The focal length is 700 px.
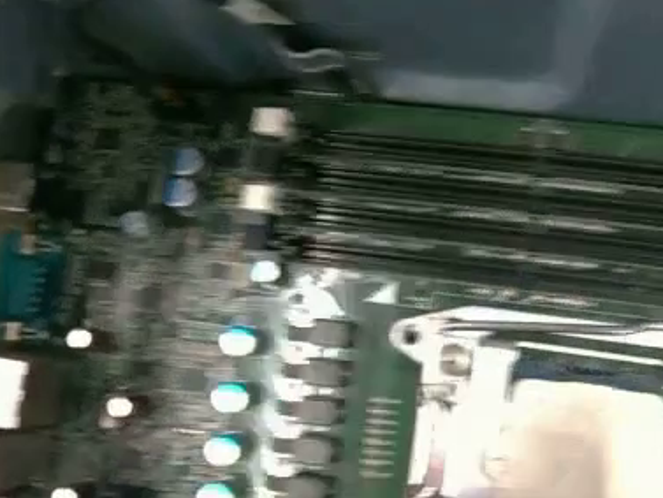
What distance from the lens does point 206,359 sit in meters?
0.20

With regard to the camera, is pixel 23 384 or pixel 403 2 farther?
pixel 23 384

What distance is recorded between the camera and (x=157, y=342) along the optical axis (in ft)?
0.66

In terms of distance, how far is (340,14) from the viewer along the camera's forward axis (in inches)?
6.36

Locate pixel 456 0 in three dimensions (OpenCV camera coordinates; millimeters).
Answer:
(26, -51, 144)

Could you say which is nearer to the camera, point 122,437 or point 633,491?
point 633,491

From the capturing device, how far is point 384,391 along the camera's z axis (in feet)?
0.61

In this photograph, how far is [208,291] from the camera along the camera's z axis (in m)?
0.20

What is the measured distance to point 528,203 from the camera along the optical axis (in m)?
0.18

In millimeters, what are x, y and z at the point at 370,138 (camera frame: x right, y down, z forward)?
(11, -30, 195)

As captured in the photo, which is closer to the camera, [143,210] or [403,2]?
[403,2]

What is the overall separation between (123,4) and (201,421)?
10.7cm

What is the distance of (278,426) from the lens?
7.47 inches

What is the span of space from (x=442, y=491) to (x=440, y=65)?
0.359 ft

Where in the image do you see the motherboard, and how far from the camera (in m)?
[153, 324], 0.203 m

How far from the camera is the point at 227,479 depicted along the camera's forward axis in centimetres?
19.0

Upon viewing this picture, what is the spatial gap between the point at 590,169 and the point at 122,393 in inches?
5.63

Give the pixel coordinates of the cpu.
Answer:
(582, 465)
